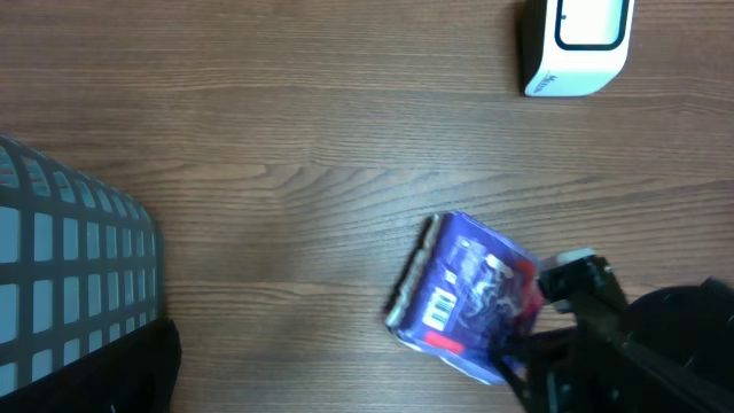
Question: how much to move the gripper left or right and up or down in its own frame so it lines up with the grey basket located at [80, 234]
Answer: Move 18.0 centimeters left and 4.4 centimeters down.

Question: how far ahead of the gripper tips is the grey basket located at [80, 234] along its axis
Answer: Looks like 12.9 centimeters.

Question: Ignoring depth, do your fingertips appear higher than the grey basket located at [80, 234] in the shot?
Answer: No.

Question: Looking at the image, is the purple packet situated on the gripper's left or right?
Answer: Easy: right.

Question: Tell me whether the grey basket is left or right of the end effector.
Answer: I'm going with left.

